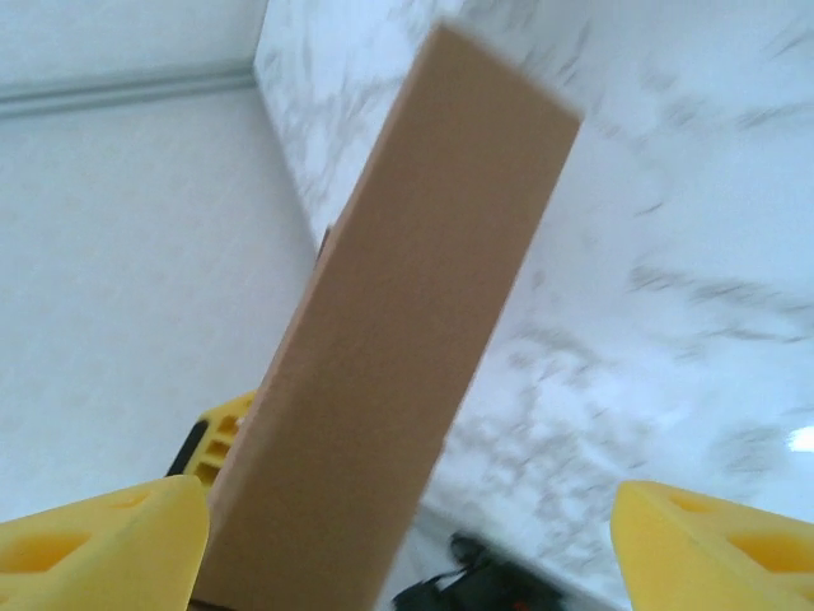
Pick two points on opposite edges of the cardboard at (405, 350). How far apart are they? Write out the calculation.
True span ~ 5.1 cm
Endpoints: (301, 303), (469, 380)
Span in the image = sqrt((469 - 301)**2 + (380 - 303)**2) = 185 px
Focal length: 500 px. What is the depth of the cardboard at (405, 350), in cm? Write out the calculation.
Depth = focal length * true span / span in the image = 500 * 5.1 / 185 = 13.8 cm
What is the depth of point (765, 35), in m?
0.195
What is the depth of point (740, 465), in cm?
26.3
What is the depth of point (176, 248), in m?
0.750
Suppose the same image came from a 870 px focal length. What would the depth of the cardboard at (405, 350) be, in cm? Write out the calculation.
Depth = focal length * true span / span in the image = 870 * 5.1 / 185 = 24.0 cm
